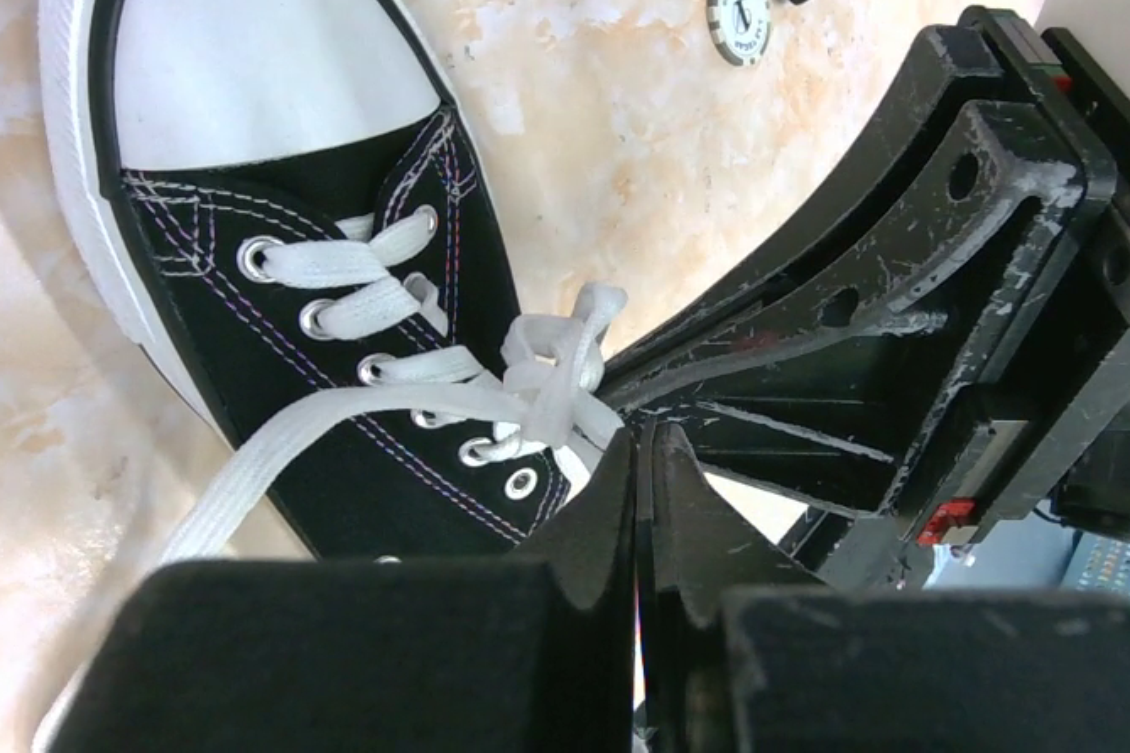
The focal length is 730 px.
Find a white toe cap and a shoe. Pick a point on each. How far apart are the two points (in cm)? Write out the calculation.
White toe cap: pixel (267, 65), depth: about 13.9 cm
Shoe: pixel (272, 191), depth: about 14.0 cm
Difference across the image: about 2.4 cm
Depth difference = 14.0 - 13.9 = 0.1 cm
Straight-line distance = sqrt(difference across the image^2 + depth difference^2) = sqrt(2.4^2 + 0.1^2) = 2.4 cm
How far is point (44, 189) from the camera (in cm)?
14.8
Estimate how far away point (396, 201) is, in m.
0.164
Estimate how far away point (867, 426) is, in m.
0.168
